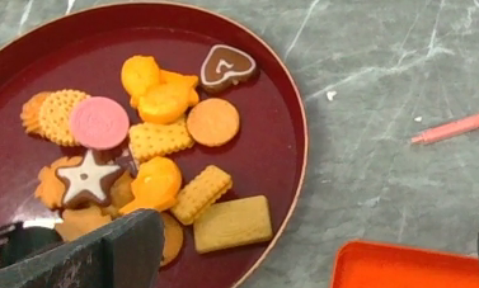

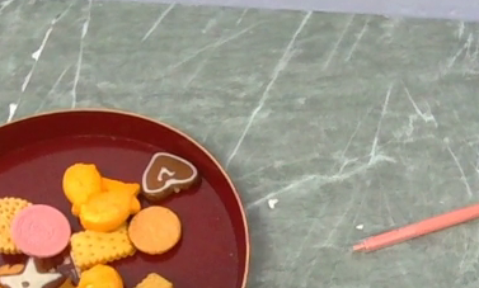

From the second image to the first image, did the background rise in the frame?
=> Yes
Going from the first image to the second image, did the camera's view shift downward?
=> No
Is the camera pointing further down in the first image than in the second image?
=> Yes
